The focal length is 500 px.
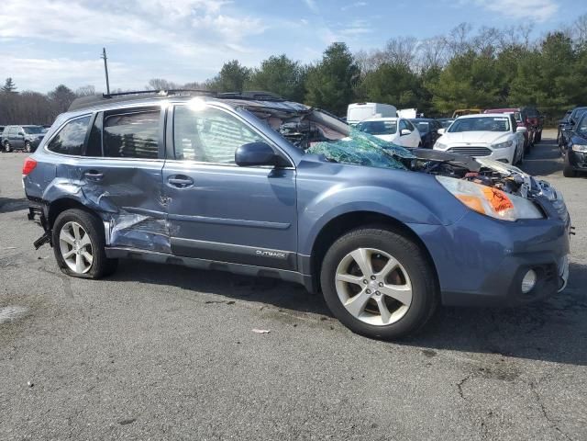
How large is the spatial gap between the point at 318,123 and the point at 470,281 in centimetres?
226

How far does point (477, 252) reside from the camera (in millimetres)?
3221

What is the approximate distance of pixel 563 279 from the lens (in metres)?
3.55

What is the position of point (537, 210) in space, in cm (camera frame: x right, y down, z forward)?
(170, -7, 349)

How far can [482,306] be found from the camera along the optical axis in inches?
131

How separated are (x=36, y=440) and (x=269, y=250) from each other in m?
1.96

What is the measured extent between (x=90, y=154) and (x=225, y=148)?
1618 millimetres

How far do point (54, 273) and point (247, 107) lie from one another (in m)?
2.93

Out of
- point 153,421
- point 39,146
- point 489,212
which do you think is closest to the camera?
point 153,421

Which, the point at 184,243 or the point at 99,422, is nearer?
the point at 99,422

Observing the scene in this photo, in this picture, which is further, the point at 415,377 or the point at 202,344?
the point at 202,344

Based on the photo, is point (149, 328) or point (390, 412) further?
point (149, 328)

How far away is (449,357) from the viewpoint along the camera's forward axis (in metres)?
3.32

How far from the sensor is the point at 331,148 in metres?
4.09

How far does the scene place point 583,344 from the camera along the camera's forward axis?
3391 millimetres

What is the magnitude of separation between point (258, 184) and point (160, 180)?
1000mm

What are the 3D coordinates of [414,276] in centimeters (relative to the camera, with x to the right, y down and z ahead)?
(81, 37, 336)

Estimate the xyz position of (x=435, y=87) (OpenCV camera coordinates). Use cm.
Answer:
(1380, -1291, 4891)

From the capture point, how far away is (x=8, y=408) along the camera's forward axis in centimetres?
288

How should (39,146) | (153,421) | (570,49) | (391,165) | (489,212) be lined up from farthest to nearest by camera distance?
(570,49), (39,146), (391,165), (489,212), (153,421)

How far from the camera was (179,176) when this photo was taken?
422cm

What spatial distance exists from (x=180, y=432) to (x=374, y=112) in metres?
24.8

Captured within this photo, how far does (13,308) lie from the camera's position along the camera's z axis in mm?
4504
